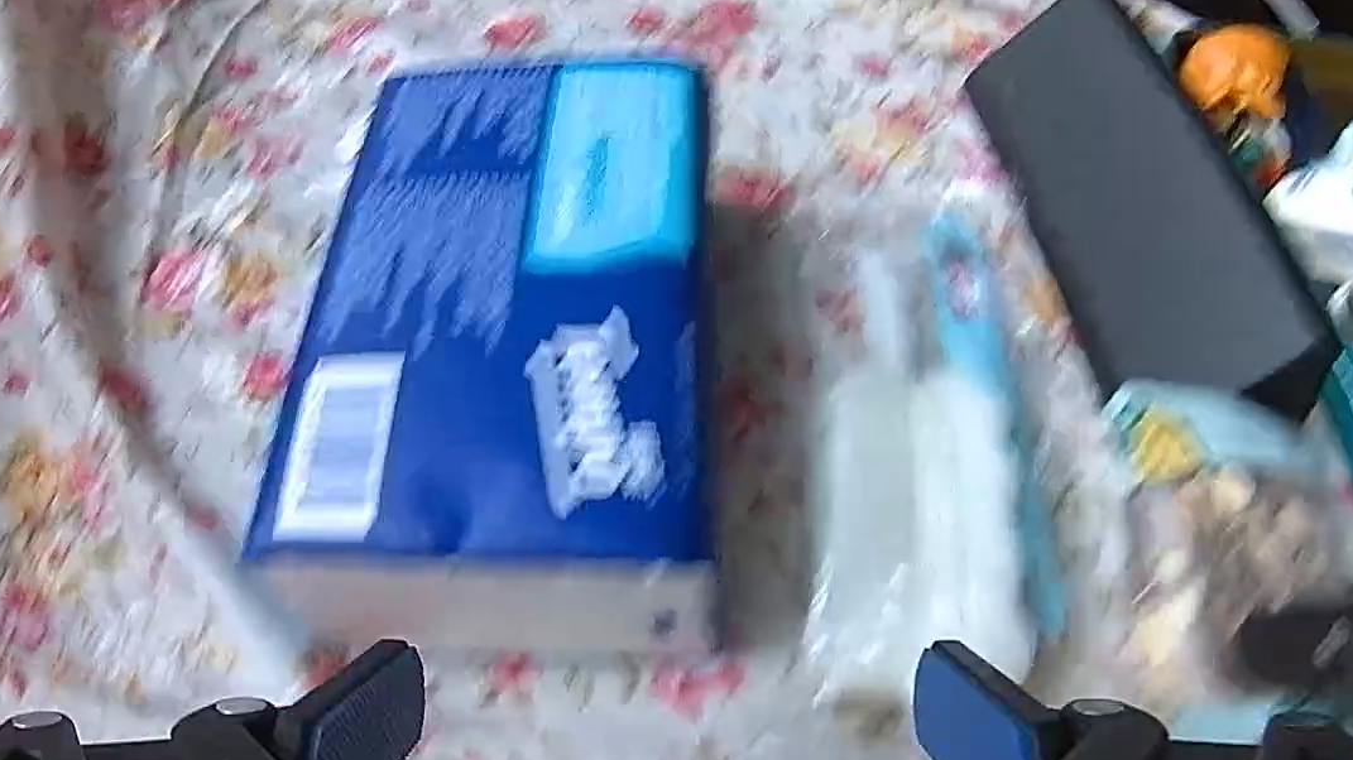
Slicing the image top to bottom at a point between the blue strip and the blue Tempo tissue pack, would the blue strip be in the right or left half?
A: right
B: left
A: right
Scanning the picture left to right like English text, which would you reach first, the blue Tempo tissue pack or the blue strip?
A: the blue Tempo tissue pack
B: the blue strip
A: the blue Tempo tissue pack
